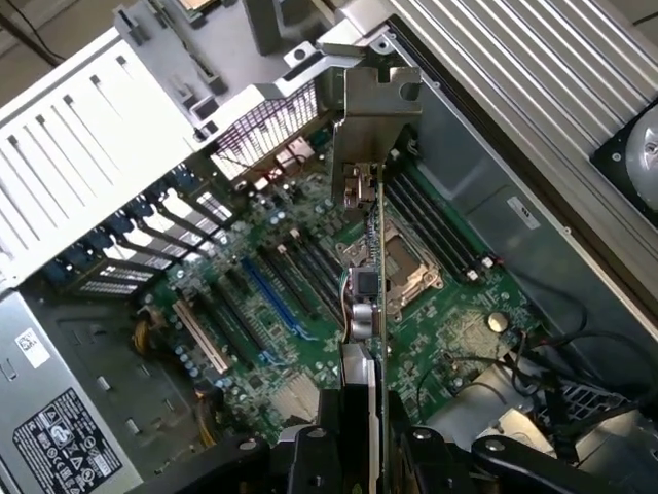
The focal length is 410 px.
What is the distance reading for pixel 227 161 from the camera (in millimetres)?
368

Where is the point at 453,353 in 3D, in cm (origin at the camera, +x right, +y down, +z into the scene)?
(12.8, 10.4, 41.1)

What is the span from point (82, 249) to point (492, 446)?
32.4 cm

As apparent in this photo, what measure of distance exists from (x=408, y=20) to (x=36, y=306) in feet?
1.595

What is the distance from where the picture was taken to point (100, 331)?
340 millimetres

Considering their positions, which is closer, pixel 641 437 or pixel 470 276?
pixel 641 437

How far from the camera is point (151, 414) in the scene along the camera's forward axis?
32.4cm

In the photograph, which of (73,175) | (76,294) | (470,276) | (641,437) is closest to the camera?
(641,437)

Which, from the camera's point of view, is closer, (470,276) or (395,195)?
(470,276)

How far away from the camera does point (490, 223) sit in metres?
0.381

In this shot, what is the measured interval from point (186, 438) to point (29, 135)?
16.15 inches

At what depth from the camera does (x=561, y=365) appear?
1.371 feet

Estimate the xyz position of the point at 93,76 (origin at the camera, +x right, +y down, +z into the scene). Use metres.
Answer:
(-0.288, -0.214, 0.490)

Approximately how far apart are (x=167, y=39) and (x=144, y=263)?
281 millimetres

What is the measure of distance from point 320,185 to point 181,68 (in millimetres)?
221

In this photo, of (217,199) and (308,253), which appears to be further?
(308,253)

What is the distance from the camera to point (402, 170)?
17.32 inches

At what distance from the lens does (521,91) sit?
47.1cm

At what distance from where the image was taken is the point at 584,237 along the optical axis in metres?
0.274

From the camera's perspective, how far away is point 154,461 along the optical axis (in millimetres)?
285

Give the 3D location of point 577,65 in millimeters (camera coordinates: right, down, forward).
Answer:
(296, -222, 476)

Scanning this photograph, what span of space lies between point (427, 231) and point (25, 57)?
1.713 metres

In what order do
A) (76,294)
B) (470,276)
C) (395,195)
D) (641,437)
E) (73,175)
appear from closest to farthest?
(641,437) < (76,294) < (470,276) < (395,195) < (73,175)
